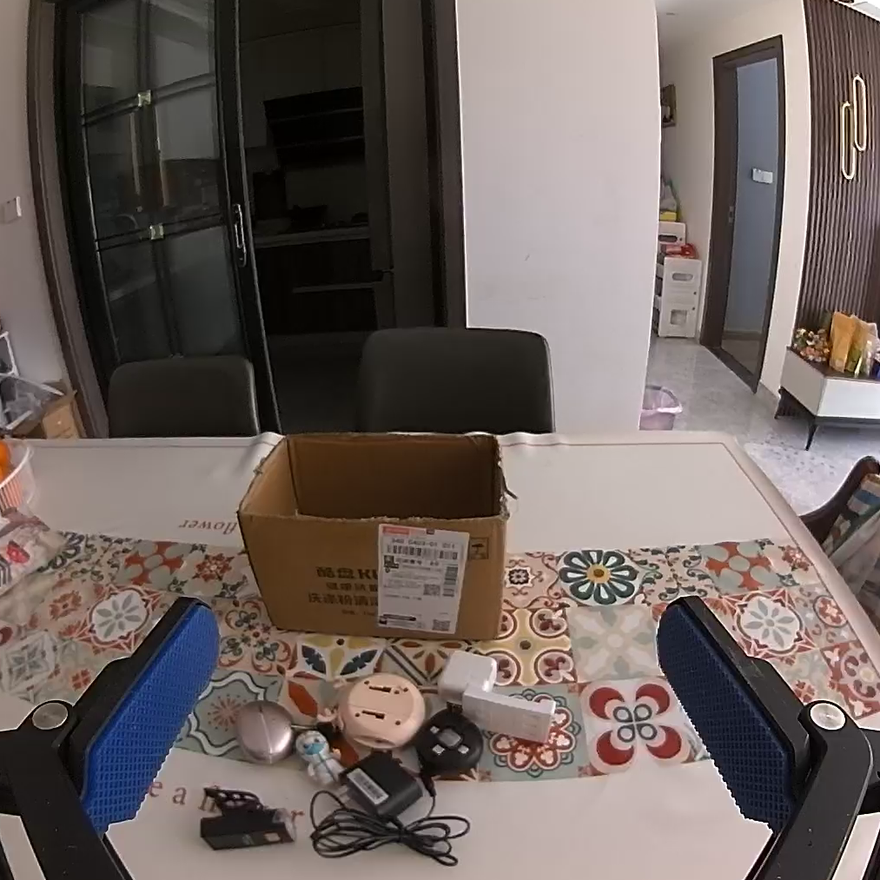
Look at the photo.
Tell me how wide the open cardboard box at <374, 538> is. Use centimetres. 23.1 centimetres.
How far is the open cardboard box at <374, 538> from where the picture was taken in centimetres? 44.3 centimetres.
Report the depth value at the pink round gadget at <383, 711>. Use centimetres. 39.9 centimetres.
